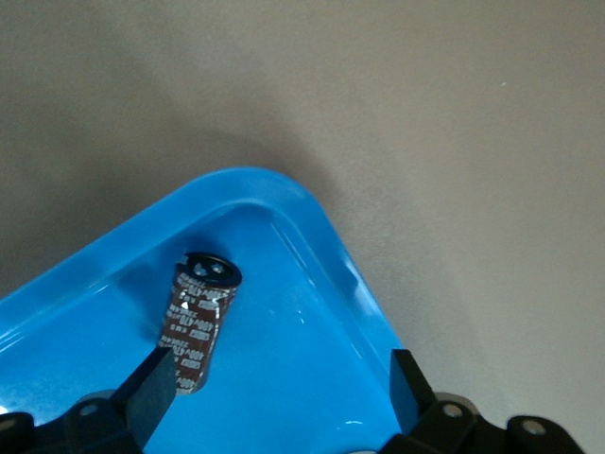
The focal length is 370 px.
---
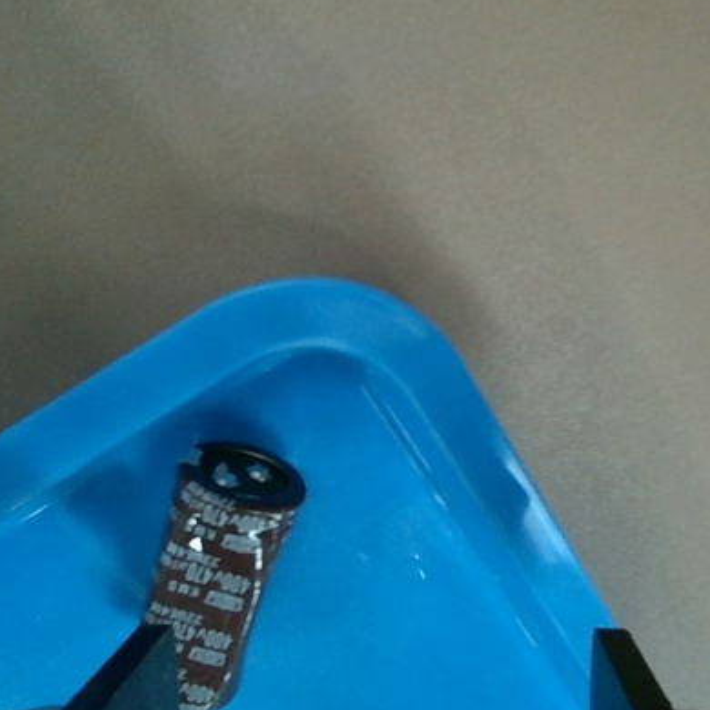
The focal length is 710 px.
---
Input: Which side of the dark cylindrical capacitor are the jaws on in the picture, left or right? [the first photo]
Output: right
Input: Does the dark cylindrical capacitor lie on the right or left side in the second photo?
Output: left
